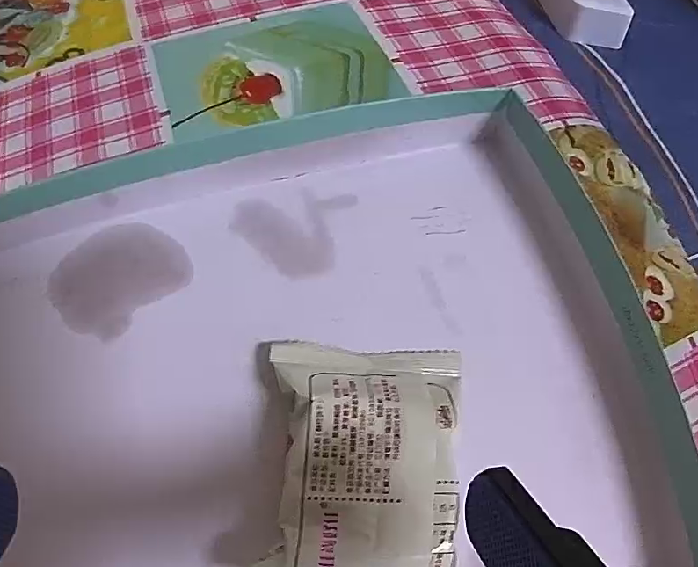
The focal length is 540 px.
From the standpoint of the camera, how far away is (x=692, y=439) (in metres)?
0.151

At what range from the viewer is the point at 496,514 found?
3.80 inches

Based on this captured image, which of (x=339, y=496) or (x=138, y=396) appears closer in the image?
(x=339, y=496)

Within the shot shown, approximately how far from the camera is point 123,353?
0.587 feet

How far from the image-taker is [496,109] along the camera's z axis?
0.223m

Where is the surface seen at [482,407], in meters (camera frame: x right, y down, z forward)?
(0.047, 0.042, 0.181)

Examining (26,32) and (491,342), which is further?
(26,32)

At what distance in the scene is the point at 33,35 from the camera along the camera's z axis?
0.261 m

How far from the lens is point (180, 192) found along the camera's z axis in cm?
20.5

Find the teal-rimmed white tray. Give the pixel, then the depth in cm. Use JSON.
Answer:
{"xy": [193, 148], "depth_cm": 19.4}

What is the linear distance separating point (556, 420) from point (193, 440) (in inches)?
5.00

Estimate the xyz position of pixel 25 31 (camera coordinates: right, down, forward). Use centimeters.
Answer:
(-18.9, -16.0, 26.2)

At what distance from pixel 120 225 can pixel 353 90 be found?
0.418 feet

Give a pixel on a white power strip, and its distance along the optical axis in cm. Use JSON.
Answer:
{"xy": [596, 18], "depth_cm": 27.5}

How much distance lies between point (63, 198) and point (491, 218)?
0.172 metres

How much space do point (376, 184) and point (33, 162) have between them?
0.160 m

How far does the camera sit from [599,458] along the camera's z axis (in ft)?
0.574

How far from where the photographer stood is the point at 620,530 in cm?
16.3

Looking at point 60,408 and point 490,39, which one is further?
point 490,39
